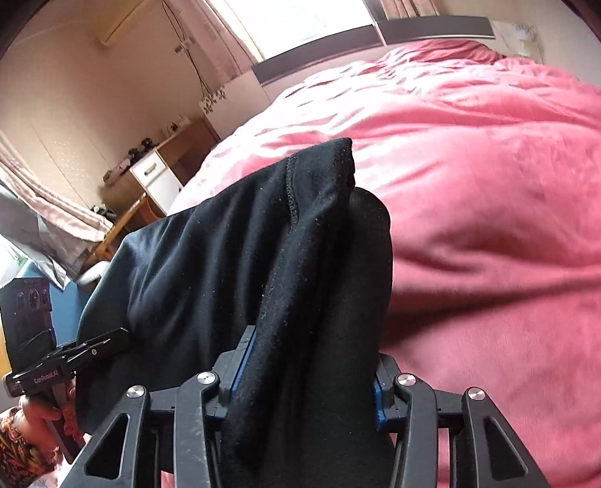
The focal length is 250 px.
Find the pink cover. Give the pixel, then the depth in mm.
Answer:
[506, 212], 139 mm

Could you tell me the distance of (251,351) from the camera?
0.082 metres

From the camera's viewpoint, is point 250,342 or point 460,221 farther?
point 460,221

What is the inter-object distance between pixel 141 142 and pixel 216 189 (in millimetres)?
1888

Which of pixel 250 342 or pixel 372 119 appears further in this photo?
pixel 372 119

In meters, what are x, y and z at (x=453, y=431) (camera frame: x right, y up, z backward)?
(0.055, -0.065, -0.054)

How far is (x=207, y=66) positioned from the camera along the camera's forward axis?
1492 millimetres

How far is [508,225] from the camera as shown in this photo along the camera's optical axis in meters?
0.135

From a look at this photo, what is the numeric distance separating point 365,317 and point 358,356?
0.052ft

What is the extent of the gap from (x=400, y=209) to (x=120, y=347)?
0.262 m

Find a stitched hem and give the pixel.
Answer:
[291, 197]

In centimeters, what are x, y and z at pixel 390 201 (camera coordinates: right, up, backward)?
(8.3, 4.0, -21.5)

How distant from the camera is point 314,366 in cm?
8.2

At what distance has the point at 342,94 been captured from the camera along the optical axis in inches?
26.28

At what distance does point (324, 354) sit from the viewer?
84 millimetres

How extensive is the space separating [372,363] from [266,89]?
1.912m

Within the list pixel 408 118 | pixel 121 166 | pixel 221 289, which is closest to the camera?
pixel 221 289

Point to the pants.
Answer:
(236, 252)

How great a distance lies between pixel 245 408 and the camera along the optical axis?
6.4 cm

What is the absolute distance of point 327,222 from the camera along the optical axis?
0.337 ft
